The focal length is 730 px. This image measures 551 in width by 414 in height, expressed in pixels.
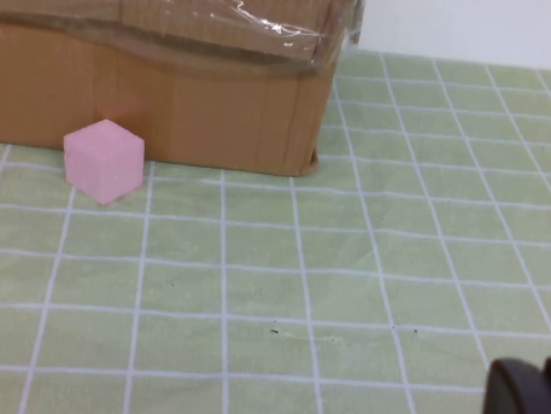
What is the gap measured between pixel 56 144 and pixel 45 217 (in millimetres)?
70

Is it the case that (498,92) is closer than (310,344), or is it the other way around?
(310,344)

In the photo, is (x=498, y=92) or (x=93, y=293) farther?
(x=498, y=92)

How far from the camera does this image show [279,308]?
43.7cm

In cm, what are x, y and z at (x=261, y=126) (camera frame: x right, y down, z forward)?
(-1.0, -5.6, 50.9)

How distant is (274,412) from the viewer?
381 millimetres

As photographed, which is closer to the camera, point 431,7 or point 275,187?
point 275,187

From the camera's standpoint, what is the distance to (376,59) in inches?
27.90

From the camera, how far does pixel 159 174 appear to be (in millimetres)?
514

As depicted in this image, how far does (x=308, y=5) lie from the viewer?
1.443ft

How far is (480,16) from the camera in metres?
0.72

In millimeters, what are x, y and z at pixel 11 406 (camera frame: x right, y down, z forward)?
(-129, 98, 355)

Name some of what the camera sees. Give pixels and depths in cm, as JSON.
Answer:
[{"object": "taped box", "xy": [105, 56], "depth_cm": 45.9}]

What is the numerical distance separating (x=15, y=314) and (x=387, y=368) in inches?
8.27

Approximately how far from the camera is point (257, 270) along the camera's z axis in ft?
1.51

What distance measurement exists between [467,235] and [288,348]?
0.583 ft

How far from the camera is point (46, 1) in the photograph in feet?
1.40

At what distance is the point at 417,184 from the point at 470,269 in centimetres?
9.1
